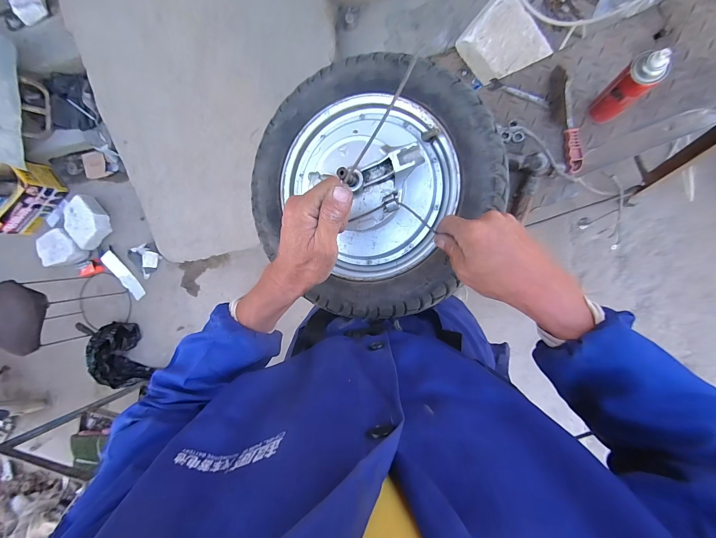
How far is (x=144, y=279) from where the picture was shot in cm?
180.1

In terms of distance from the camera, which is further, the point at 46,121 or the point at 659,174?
the point at 46,121

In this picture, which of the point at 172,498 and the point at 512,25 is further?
the point at 512,25

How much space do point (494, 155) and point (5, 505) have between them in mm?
1852

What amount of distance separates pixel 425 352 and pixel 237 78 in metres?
1.565

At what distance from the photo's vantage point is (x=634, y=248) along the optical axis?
1.380 metres

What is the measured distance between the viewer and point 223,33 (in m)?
1.336

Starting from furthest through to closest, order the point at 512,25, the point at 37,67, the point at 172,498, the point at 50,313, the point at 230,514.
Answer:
the point at 50,313, the point at 37,67, the point at 512,25, the point at 172,498, the point at 230,514

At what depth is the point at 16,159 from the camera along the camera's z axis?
1.621 metres

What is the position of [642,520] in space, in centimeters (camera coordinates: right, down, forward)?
(17.6, 15.6, 18.8)

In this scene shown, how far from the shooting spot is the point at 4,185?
65.98 inches

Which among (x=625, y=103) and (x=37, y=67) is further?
(x=37, y=67)

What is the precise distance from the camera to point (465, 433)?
235 mm

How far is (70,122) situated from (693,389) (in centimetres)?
245.4

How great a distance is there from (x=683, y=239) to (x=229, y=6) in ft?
7.569

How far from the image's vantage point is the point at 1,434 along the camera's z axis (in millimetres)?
1792

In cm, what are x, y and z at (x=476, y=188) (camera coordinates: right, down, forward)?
(15.8, -10.8, 40.3)

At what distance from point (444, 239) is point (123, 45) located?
5.898 feet

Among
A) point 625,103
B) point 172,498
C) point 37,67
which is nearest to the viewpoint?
point 172,498

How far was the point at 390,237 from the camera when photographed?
44.6 cm

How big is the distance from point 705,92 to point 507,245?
2.533ft

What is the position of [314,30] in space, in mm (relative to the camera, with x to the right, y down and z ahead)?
(-182, -998, 1268)

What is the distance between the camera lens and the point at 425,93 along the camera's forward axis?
415 mm
